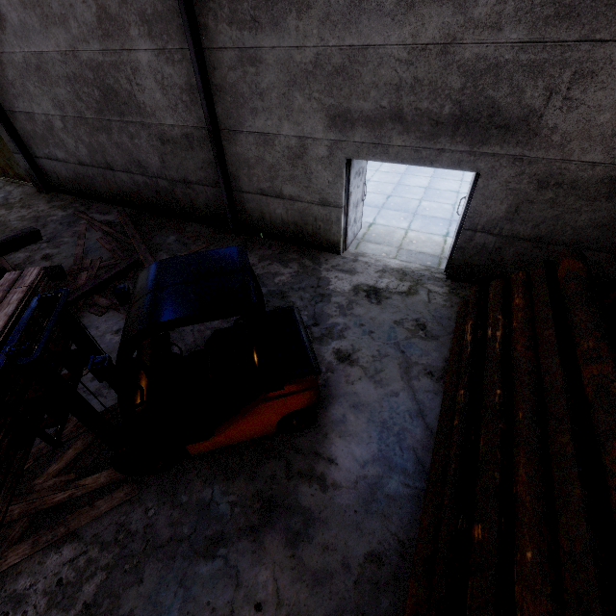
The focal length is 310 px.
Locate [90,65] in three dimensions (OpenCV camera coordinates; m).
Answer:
(-4.94, -5.51, 7.02)

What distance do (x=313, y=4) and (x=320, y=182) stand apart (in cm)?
266

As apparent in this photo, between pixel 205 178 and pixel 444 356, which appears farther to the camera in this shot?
pixel 205 178

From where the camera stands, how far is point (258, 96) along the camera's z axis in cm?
586

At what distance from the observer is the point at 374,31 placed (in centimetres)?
455

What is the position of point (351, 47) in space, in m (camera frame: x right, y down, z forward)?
(0.68, -4.05, 4.79)

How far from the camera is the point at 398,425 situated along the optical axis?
4.28 meters

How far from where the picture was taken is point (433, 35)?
4.31m

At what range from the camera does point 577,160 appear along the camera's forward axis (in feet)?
14.8

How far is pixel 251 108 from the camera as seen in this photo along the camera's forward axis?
19.9 ft

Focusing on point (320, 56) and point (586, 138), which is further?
point (320, 56)

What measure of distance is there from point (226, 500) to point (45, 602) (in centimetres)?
187

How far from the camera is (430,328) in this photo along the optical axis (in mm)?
5578

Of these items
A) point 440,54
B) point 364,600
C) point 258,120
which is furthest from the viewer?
point 258,120

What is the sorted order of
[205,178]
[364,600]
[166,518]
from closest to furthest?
[364,600] < [166,518] < [205,178]

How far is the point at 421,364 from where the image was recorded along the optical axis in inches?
198

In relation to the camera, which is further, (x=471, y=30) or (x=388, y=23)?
(x=388, y=23)

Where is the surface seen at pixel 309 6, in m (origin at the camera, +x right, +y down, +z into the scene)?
(0.02, -4.59, 4.69)

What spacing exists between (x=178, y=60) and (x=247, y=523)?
7997 mm

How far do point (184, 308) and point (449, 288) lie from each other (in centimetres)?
547

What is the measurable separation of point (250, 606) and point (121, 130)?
981 centimetres

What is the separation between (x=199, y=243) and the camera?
8031 mm

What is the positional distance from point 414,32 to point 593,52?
2228 mm
